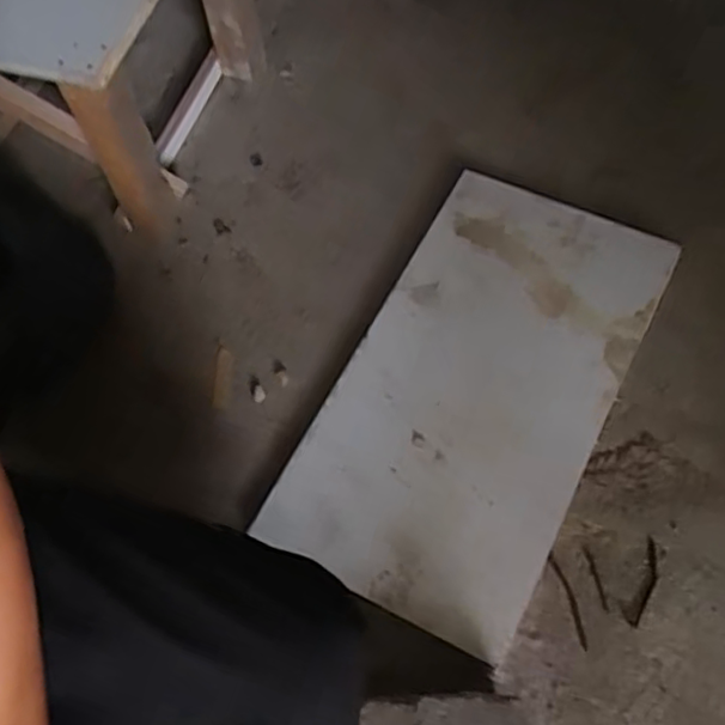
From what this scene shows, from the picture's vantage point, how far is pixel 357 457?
2.051ft

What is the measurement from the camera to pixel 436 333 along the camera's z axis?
68.1cm

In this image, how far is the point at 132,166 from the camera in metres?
0.665

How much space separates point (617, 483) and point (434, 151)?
0.408 m

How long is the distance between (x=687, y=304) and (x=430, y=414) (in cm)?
26.7

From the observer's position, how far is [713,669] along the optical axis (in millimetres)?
560

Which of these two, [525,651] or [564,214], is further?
[564,214]

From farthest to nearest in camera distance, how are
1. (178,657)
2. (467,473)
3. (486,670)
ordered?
(467,473)
(486,670)
(178,657)

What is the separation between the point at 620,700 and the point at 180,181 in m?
0.606

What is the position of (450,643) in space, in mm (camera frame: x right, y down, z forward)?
(65, 209, 561)

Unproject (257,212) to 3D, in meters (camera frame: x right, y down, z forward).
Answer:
(-0.107, -0.153, 0.767)

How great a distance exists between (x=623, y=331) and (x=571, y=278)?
0.233 feet

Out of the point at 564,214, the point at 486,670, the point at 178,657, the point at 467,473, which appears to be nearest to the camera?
the point at 178,657

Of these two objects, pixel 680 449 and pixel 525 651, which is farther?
pixel 680 449

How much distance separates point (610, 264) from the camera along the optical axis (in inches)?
27.28

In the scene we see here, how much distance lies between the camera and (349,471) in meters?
0.620

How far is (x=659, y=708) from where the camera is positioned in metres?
0.550

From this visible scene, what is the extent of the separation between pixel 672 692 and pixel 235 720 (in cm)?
35.4

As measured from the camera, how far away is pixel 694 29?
953 mm

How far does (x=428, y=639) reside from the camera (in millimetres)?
564

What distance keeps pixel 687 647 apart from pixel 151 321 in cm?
53.9

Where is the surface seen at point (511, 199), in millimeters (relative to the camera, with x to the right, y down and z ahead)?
(145, -159, 732)

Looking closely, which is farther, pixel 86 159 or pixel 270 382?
pixel 86 159
